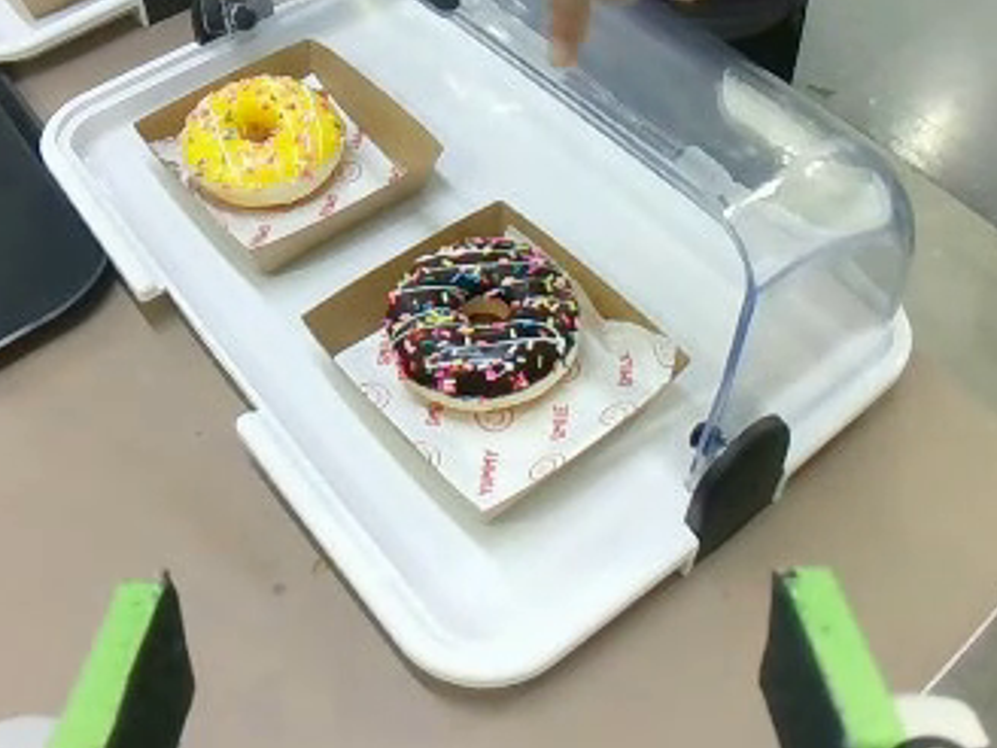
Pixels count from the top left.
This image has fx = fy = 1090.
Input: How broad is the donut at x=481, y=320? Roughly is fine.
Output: 9cm
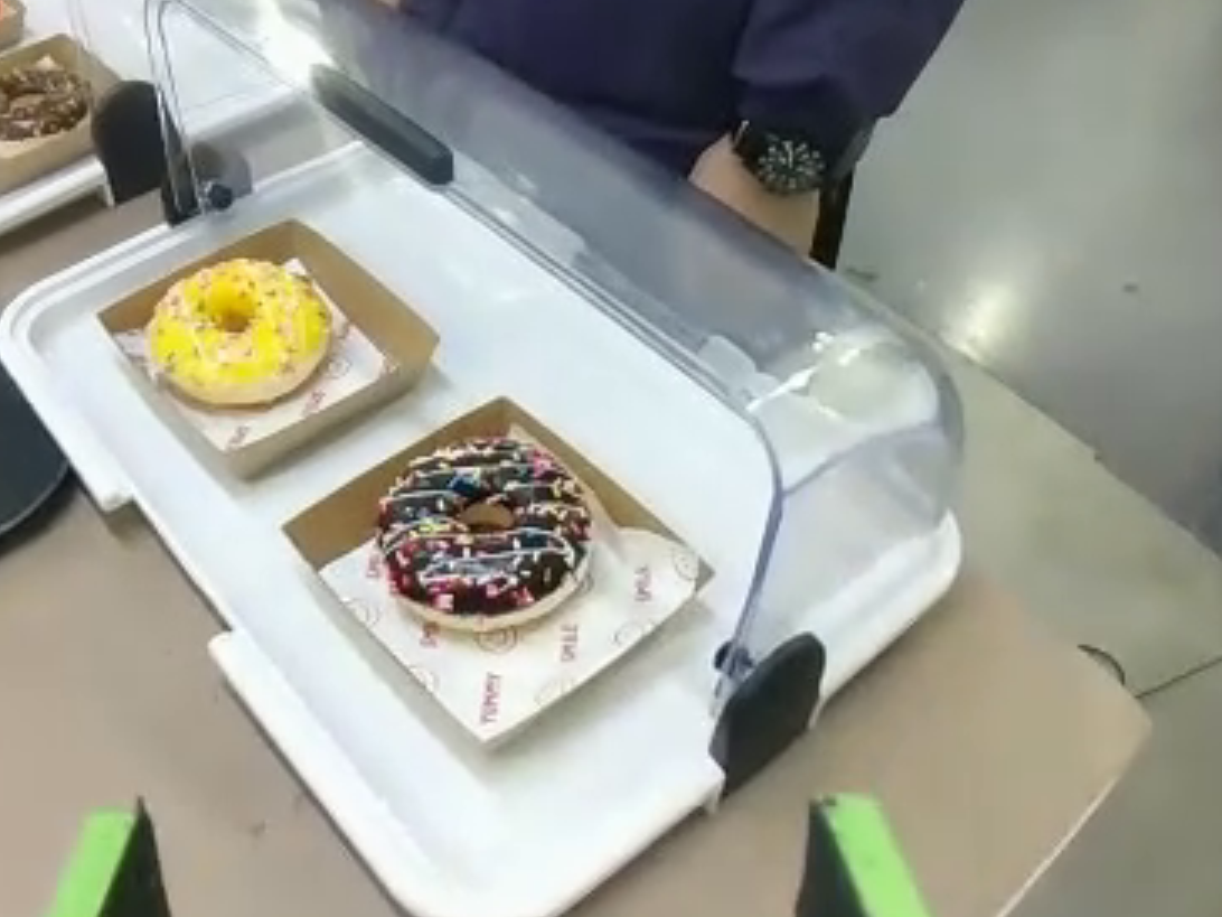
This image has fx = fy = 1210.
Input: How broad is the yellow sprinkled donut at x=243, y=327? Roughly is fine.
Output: 10cm
